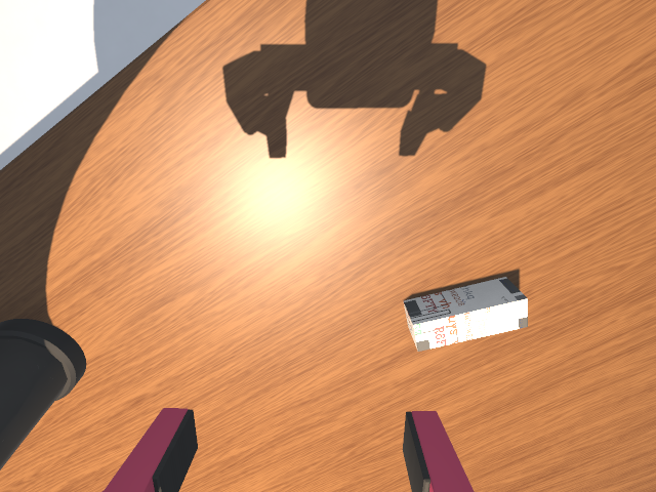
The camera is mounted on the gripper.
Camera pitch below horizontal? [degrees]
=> Approx. 64°.
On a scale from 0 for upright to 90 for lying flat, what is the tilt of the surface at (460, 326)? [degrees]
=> Approx. 90°.
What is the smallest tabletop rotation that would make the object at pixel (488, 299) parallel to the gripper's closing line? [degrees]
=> Approx. 15°.
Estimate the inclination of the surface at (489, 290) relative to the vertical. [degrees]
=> Approx. 0°.
